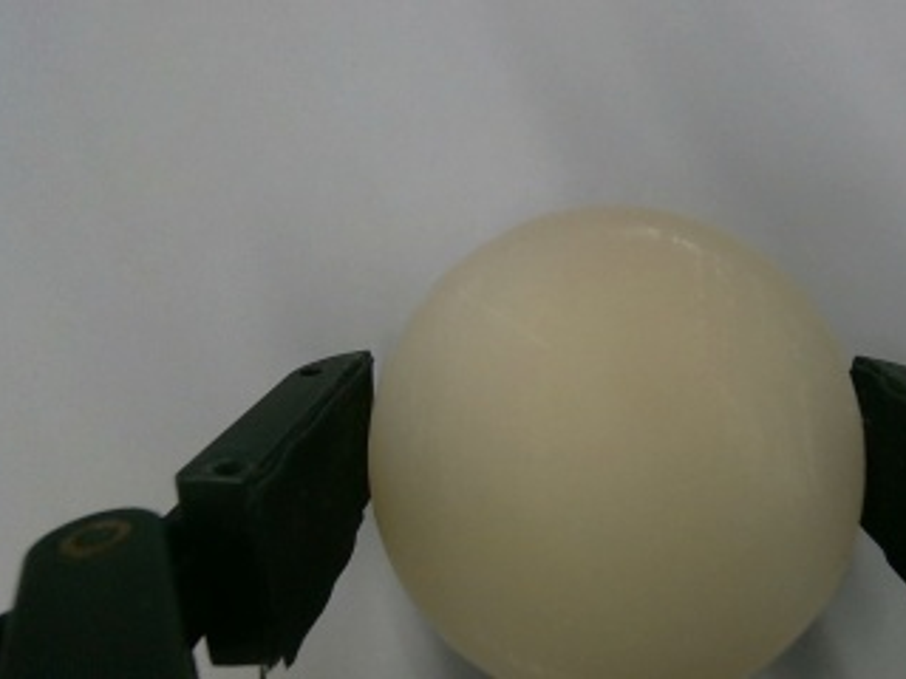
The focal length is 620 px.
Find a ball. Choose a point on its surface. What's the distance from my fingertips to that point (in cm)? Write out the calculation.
Where the fingertips would meet: pixel (594, 375), depth ≈ 11.2 cm
Ball: pixel (618, 431), depth ≈ 7.0 cm
Ahead = object depth − fingertip depth = 7.0 − 11.2 = -4.2 cm
Right of the fingertips ≈ -0.1 cm
Down from the fingertips ≈ 0.4 cm
Distance = √(ahead² + right² + down²) = √((-4.2)² + (-0.1)² + 0.4²) = 4.2 cm
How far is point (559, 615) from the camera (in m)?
0.07
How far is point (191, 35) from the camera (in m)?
0.12
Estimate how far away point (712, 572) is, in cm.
7.0
